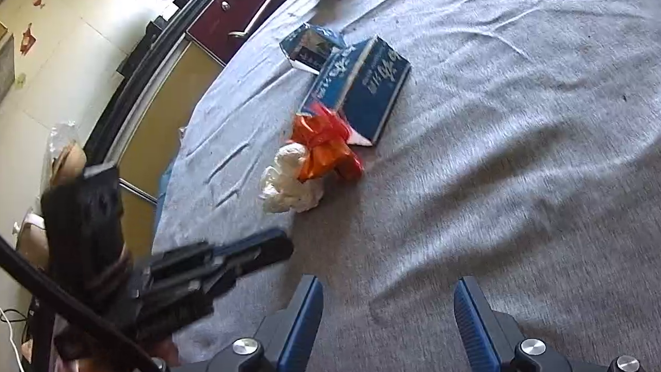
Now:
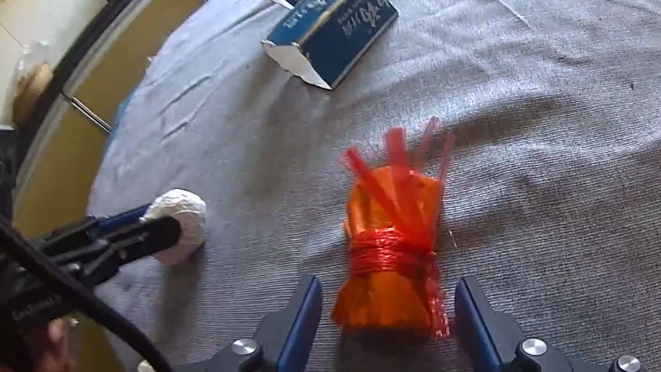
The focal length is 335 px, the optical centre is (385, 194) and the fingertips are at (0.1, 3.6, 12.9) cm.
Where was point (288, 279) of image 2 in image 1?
[362, 316]
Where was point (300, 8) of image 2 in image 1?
[324, 76]
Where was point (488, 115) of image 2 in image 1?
[506, 152]
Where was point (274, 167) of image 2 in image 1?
[332, 221]
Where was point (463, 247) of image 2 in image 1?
[502, 267]
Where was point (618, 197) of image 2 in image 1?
[622, 202]
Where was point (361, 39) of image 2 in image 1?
[385, 95]
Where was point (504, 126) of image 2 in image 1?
[521, 159]
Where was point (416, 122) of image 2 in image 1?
[447, 168]
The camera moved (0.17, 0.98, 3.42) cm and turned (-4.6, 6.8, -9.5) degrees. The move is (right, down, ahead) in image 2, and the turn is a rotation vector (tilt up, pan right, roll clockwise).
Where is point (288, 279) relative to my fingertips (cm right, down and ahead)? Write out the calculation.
Match in image 1: (362, 316)
Lens distortion: too large to triangulate
Depth by eye ~ 16.2 cm
Right of the camera ~ -4.9 cm
Down from the camera ~ 4.3 cm
Offset = (right, down, depth) - fingertips = (-4.9, 4.3, 16.2) - (0.1, 3.6, 12.9) = (-5.0, 0.7, 3.3) cm
Between the fingers? no
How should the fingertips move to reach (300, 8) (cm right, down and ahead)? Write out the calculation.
Match in image 1: (324, 76)
Lens distortion: too large to triangulate
Depth by eye ~ 22.4 cm
Right of the camera ~ -6.5 cm
Down from the camera ~ -14.4 cm
Offset = (right, down, depth) - fingertips = (-6.5, -14.4, 22.4) - (0.1, 3.6, 12.9) = (-6.6, -18.0, 9.5) cm
Between the fingers? no
